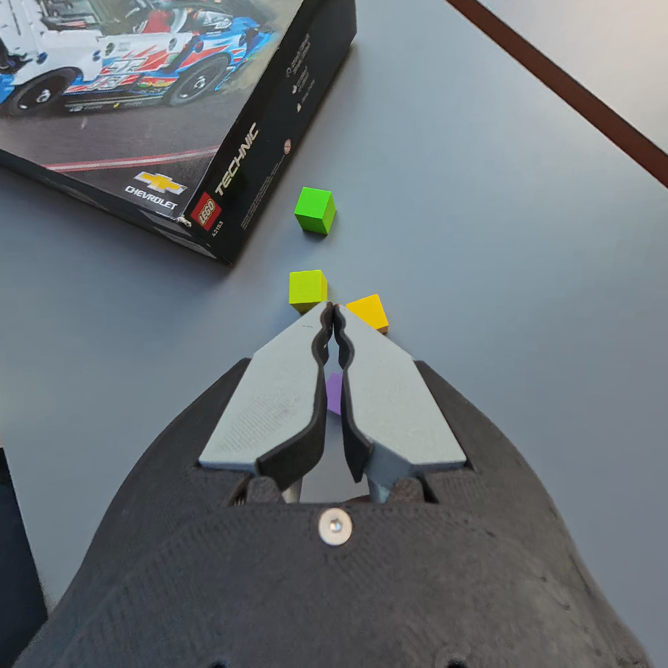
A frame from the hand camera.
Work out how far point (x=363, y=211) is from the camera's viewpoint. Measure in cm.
24.7 centimetres.
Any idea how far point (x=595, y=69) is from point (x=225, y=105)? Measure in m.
0.303 metres.
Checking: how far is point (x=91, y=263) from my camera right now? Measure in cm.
28.5 centimetres.
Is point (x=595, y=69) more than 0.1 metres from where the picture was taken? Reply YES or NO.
YES.
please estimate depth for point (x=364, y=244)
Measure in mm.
241 millimetres.
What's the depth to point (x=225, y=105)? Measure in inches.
7.8 inches.
